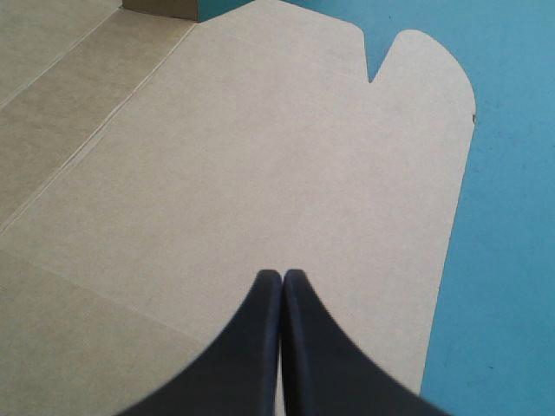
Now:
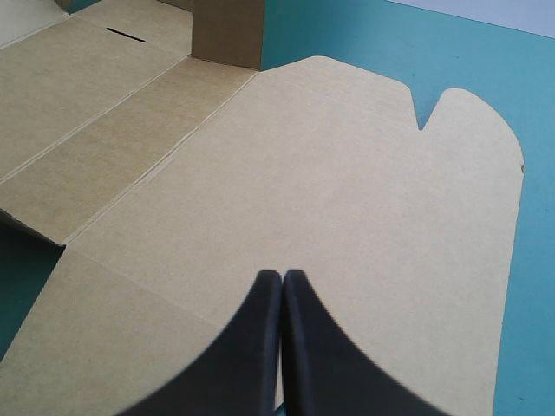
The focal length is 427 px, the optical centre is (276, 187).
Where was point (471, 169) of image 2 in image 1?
[420, 123]
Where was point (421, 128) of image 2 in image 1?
[370, 80]
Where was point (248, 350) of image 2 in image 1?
on the gripper
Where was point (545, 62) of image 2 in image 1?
out of view
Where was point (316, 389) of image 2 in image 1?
on the gripper
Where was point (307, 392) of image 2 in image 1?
on the gripper
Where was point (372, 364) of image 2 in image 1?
on the gripper
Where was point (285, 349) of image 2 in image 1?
on the gripper
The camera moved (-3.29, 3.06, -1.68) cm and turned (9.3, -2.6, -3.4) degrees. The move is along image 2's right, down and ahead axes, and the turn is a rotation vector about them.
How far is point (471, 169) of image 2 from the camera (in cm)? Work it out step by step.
Same point in image 1: (420, 123)
Lens distortion: small
Without the rotation = (420, 123) rotated by (-9.3, 2.6, 3.4) degrees = (442, 202)
Shift in y = 202 - 169 = 33 px
Pixels from centre = 202 - 187 = 15 px
Depth = (focal length × move down - pixels from centre × move ahead) / shift = (427 × 3.06 - 15 × (-1.68)) / 33 = (1306.62 - (-25.2)) / 33 = 1331.82 / 33 = 40.4 cm
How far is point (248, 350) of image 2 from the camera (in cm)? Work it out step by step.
Same point in image 1: it moves with the camera, so can't triangulate
Depth ≈ 7.9 cm
